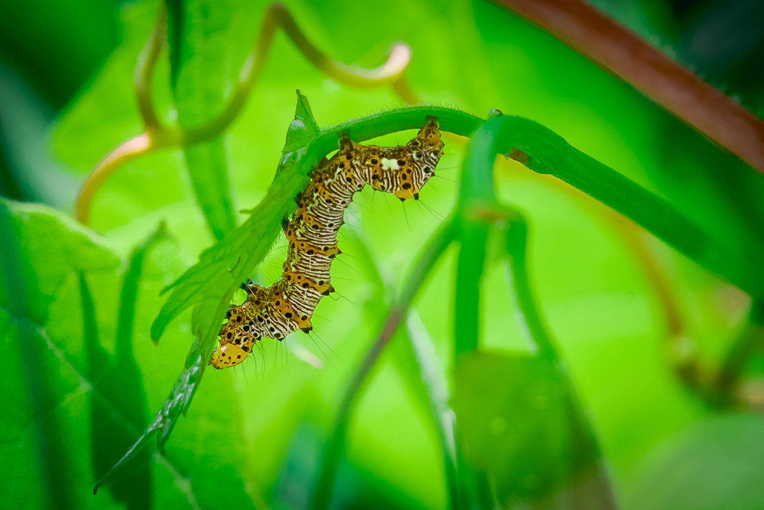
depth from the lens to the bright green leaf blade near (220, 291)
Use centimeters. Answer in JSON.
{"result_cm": 6}
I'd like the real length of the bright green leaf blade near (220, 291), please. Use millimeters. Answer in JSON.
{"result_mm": 32}
